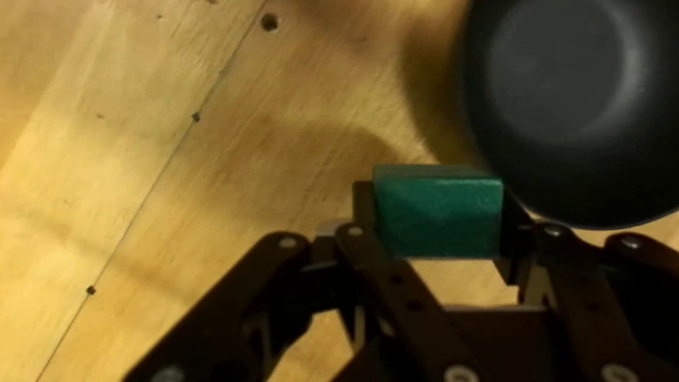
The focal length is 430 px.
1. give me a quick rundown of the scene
A dark gripper is holding a green block above a light wooden surface. A dark round bowl-like container sits at the upper right, partly cut off by the frame. The wood has a seam line and a few small dark holes or marks on the left side.
2. Tell me the distance from the camera to the point at (x=324, y=374).
about 350 millimeters
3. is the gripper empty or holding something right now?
It's holding something, with a block held between its fingers.
4. Seen from the camera, which is farther off, the point at (x=559, y=229) or the green block located at (x=437, y=219)?
the green block located at (x=437, y=219)
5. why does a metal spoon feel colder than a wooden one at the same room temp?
Metal conducts heat away from your hand faster than wood does, so it feels colder.
6. Camera distance of the point at (x=107, y=229)?
about 316 millimeters
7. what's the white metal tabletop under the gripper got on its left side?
The surface is actually light brown wood, not white metal, and its left side has a thin seam with small dark marks.
